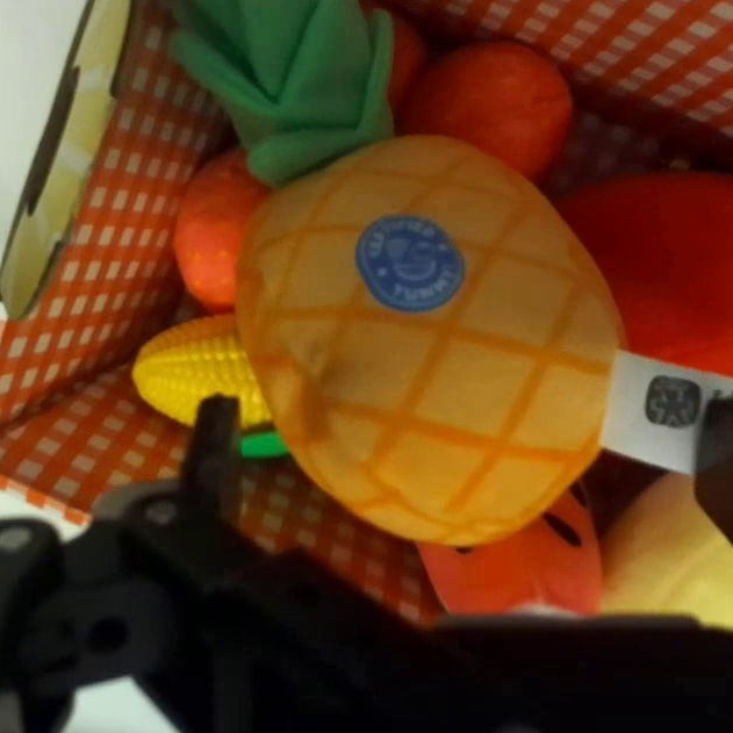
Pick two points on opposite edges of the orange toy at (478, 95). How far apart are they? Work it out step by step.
Actual size ≈ 4.4 cm
Edges: (420, 74), (569, 128)
Size in the image = √((569 - 420)² + (128 - 74)²) = 158 px
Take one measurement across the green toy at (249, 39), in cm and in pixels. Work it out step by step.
Actual size ≈ 5.3 cm
Edges: (170, 44), (391, 31)
Size in the image = √((391 - 170)² + (44 - 31)²) = 221 px
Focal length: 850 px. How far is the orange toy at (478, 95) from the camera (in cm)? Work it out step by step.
Depth = focal length · actual size / size in the image = 850 · 4.4 / 158 = 23.7 cm
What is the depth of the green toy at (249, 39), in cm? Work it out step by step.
Depth = focal length · actual size / size in the image = 850 · 5.3 / 221 = 20.4 cm
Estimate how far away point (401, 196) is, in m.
0.18
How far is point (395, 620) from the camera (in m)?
0.09
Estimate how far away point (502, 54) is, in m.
0.23
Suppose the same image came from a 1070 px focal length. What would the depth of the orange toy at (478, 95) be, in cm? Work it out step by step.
Depth = focal length · actual size / size in the image = 1070 · 4.4 / 158 = 29.8 cm
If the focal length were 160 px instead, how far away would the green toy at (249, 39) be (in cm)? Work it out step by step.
Depth = focal length · actual size / size in the image = 160 · 5.3 / 221 = 3.8 cm
